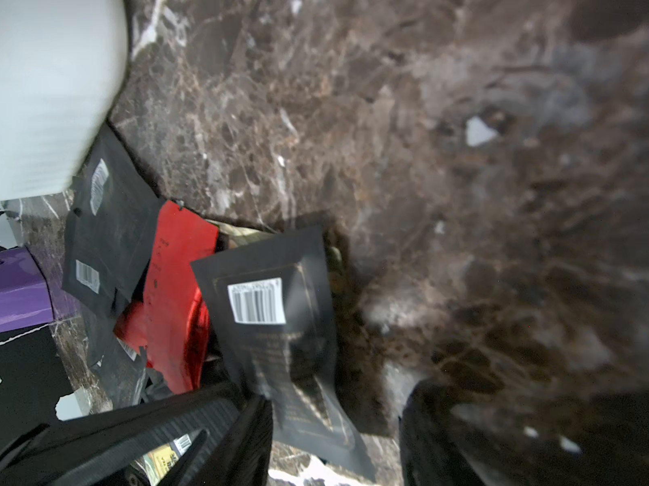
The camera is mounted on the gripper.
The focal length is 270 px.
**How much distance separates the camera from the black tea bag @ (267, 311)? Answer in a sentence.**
The camera is 10.4 centimetres from the black tea bag @ (267, 311).

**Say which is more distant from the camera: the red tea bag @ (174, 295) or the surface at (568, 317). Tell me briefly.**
Looks like the red tea bag @ (174, 295).

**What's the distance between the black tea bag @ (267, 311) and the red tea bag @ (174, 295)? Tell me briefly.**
6.9 centimetres or so.

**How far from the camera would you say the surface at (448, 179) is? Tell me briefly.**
Approximately 7.2 centimetres.

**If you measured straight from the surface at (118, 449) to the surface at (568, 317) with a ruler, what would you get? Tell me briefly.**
Approximately 14.6 centimetres.

